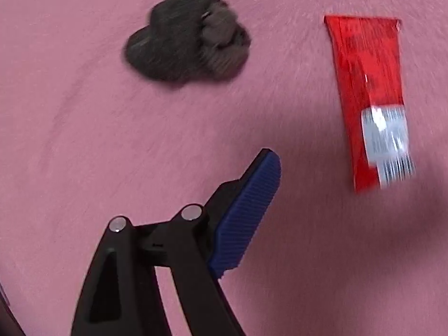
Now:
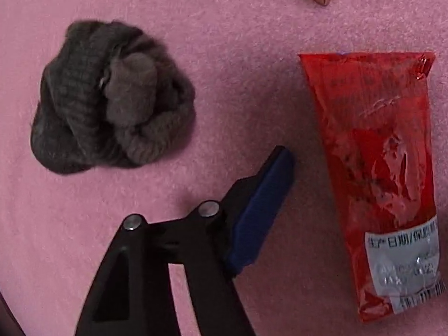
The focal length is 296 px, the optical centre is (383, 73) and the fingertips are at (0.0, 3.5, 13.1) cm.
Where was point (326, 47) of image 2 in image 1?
[340, 14]
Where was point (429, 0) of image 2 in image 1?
out of view
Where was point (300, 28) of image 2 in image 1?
[324, 5]
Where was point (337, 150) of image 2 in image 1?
[346, 63]
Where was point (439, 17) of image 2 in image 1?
[405, 3]
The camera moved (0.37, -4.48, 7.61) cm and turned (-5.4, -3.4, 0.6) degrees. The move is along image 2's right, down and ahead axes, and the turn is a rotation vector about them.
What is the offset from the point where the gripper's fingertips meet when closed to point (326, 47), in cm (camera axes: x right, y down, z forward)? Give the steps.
Match in image 1: (340, 14)
Lens distortion: small
Without the rotation = (340, 14) rotated by (5.4, 3.4, -0.6) degrees = (356, -15)
Parallax in y = -15 − 47 = -62 px
Pixels from centre = -15 − 73 = -88 px
Depth = (focal length × move down − pixels from centre × move ahead) ÷ parallax = (296 × (-4.48) − (-88) × 7.61) ÷ (-62) = (-1326.08 − (-669.68)) ÷ (-62) = -656.4 ÷ (-62) = 10.6 cm
Right of the camera = (x − centre x) × depth ÷ focal length = (326 − 383) × 10.6 ÷ 296 = -2.0 cm
Down from the camera = (y − centre y) × depth ÷ focal length = (47 − 73) × 10.6 ÷ 296 = -0.9 cm
From the fingertips = (right, down, depth) − fingertips = (-2.0, -0.9, 10.6) − (0.0, 3.5, 13.1) = (-2.0, -4.4, -2.5) cm
Between the fingers? no
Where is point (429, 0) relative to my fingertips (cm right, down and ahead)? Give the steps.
Match in image 1: out of view, so can't triangulate
Depth ≈ 12.2 cm
Right of the camera = (x − centre x) × depth ÷ focal length = (429 − 383) × 12.2 ÷ 296 = 1.9 cm
Down from the camera = (y − centre y) × depth ÷ focal length = (0 − 73) × 12.2 ÷ 296 = -3.0 cm
From the fingertips = (right, down, depth) − fingertips = (1.9, -3.0, 12.2) − (0.0, 3.5, 13.1) = (1.9, -6.5, -0.9) cm
Between the fingers? no
